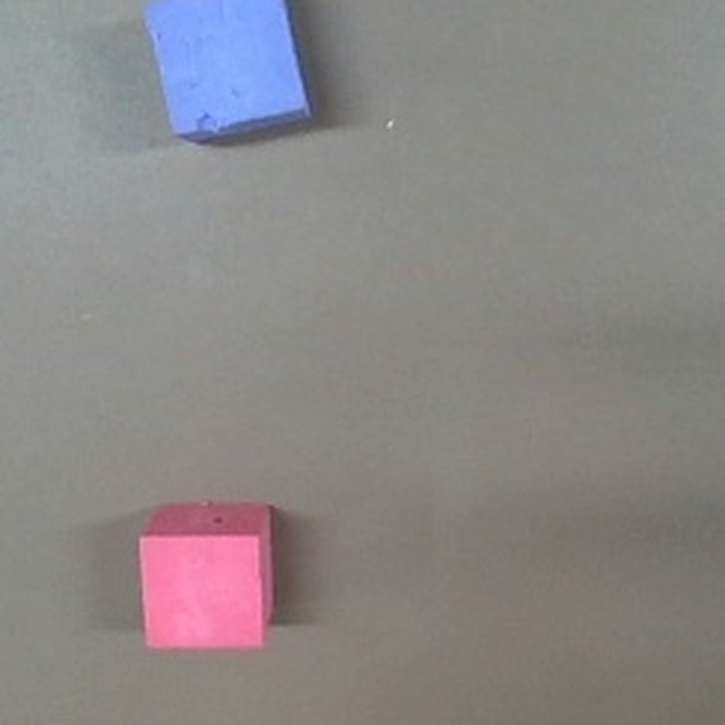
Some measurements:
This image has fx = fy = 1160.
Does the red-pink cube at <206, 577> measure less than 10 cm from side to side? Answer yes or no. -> yes
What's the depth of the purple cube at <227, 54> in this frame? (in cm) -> 51.2 cm
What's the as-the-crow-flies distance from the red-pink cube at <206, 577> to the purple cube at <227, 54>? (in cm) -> 24.5 cm
